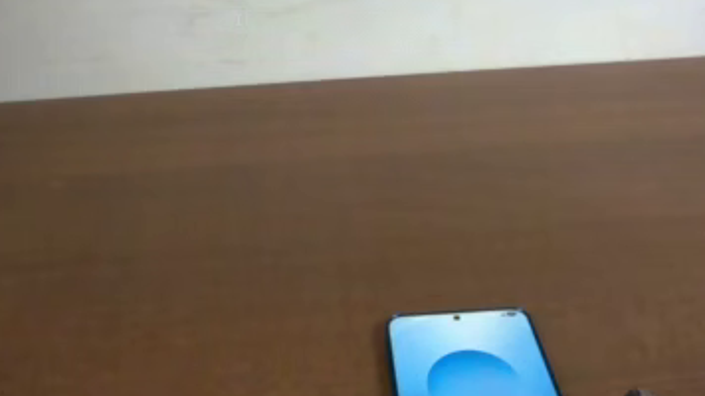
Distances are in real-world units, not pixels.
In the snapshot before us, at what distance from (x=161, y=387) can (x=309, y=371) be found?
0.076 meters

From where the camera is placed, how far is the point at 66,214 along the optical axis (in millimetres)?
454

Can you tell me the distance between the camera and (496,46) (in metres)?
0.629

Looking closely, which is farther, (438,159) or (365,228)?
(438,159)

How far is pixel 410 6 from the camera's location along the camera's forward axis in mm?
602

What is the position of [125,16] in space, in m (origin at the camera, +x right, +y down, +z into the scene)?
(-0.209, -0.167, 0.584)

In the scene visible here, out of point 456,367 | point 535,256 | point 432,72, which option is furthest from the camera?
point 432,72

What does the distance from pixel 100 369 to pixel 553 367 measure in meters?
0.234

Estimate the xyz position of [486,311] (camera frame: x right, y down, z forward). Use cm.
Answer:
(7.2, 6.2, 35.3)

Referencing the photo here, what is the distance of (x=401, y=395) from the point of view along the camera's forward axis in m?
0.309

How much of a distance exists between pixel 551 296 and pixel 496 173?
0.454 feet

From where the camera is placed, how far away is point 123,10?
1.905ft

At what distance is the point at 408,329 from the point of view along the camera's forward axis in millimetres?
344

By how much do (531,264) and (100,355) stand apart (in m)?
0.256

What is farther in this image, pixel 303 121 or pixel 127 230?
pixel 303 121

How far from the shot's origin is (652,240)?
0.413 metres

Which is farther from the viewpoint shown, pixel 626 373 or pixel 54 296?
pixel 54 296

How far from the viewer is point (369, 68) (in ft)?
2.072

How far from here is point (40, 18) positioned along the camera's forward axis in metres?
0.577

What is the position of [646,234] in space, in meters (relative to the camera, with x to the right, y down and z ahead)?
(0.188, 0.024, 0.419)

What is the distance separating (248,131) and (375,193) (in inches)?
5.79

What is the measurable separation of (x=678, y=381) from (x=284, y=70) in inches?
17.17

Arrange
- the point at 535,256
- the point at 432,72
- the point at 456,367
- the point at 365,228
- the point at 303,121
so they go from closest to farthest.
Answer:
the point at 456,367
the point at 535,256
the point at 365,228
the point at 303,121
the point at 432,72
